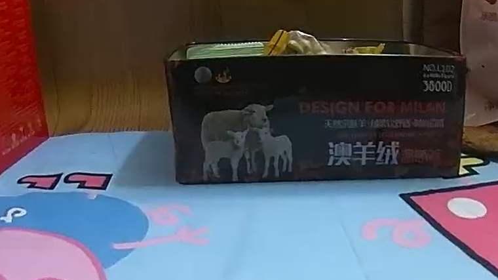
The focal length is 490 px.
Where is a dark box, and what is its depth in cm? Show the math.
Position in the image: (365, 109)
Opposite edges: (315, 54), (318, 179)
Size in the image = sqrt((318 - 315)**2 + (179 - 54)**2) = 125 px
Physical size ~ 7.9 cm
Depth = focal length * physical size / size in the image = 490 * 7.9 / 125 = 31.0 cm
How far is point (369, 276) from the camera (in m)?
0.213
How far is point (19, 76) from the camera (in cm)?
38.6
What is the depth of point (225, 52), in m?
0.379
